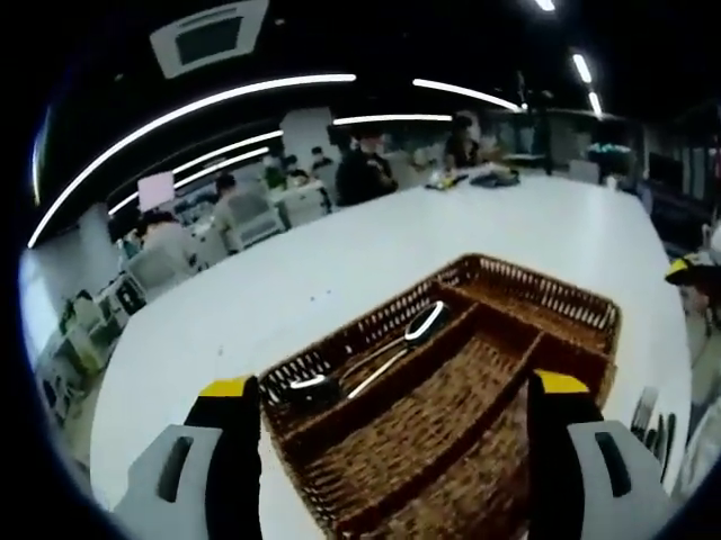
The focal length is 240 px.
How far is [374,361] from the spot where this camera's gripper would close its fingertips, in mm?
154

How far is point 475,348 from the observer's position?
0.844 feet

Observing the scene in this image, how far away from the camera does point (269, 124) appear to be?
234.5 cm

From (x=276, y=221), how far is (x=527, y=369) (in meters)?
2.345

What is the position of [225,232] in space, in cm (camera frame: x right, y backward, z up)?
(-151.1, -190.6, 43.4)

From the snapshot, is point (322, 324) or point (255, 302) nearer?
point (322, 324)

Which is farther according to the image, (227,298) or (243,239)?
(243,239)

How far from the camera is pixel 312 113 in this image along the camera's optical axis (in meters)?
2.480

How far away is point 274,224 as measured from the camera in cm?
210.9

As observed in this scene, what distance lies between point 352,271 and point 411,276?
0.131 m

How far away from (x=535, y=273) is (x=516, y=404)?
18.3cm

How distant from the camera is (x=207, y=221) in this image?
1.819 metres

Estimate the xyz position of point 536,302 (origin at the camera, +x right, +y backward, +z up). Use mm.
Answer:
(222, -293, -35)

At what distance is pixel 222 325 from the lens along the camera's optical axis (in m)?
0.397

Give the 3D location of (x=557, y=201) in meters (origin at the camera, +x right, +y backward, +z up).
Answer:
(0.678, -0.717, 0.295)

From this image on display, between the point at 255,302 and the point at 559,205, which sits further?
the point at 559,205

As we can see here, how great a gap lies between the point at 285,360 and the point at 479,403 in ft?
0.672

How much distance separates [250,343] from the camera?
0.340 meters

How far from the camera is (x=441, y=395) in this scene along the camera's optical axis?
0.215m

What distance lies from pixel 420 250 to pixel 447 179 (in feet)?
2.403

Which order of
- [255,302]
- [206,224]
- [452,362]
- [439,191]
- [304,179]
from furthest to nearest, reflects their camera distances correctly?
[304,179], [206,224], [439,191], [255,302], [452,362]

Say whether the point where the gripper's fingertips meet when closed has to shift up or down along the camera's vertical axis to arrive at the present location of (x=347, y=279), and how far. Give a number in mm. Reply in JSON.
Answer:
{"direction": "up", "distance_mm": 46}

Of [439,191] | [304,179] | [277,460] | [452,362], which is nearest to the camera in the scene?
[277,460]

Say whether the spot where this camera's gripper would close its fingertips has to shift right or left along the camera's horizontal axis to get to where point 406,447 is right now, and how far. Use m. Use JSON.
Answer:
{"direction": "right", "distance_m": 0.023}

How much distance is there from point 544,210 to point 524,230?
0.229 meters

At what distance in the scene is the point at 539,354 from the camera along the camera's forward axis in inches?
8.23

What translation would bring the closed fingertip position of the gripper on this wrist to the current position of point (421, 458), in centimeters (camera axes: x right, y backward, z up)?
(3.6, -3.5, -10.4)
